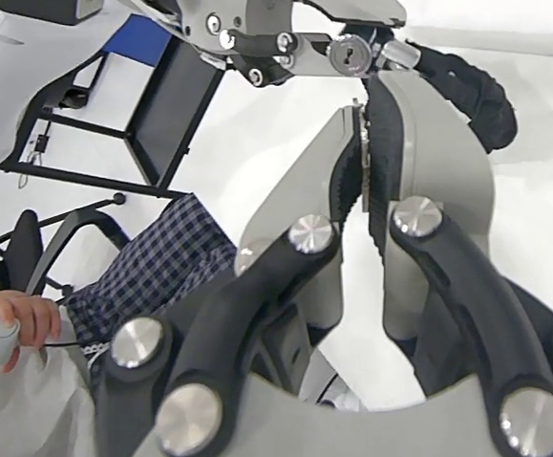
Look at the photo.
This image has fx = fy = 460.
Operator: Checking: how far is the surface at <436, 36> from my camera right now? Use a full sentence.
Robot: From the viewpoint of this photo, the surface at <436, 36> is 41.2 cm away.
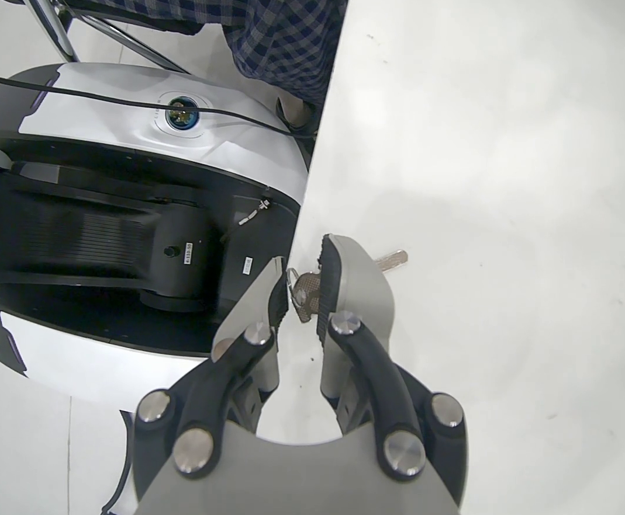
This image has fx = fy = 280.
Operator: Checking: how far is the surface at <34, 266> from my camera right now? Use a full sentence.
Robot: From the viewpoint of this photo, the surface at <34, 266> is 40.9 cm away.
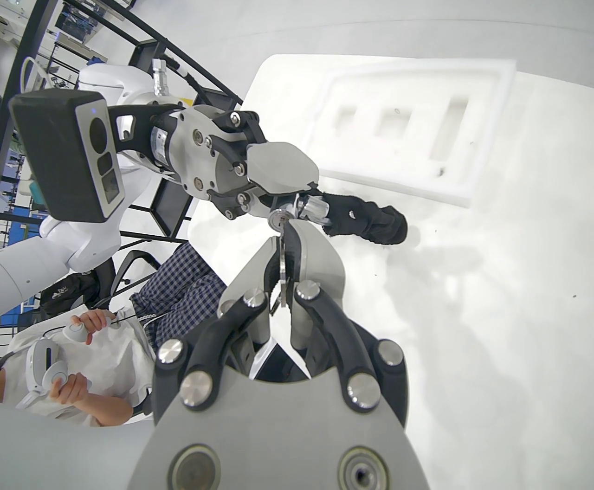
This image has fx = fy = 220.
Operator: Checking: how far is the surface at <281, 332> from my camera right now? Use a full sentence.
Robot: From the viewpoint of this photo, the surface at <281, 332> is 45.5 cm away.
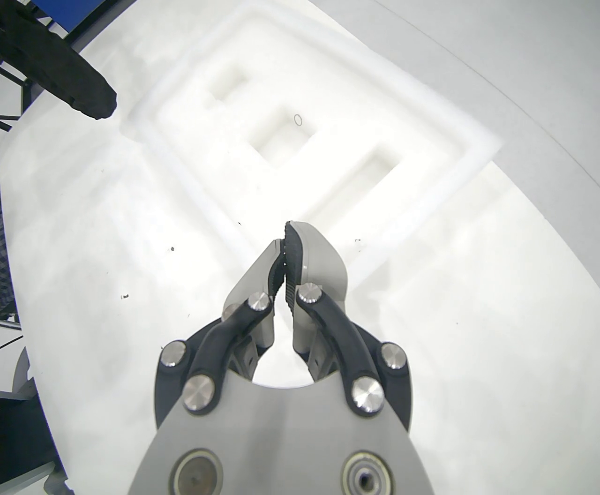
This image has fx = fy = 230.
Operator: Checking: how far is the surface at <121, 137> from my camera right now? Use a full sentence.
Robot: From the viewpoint of this photo, the surface at <121, 137> is 30.4 cm away.
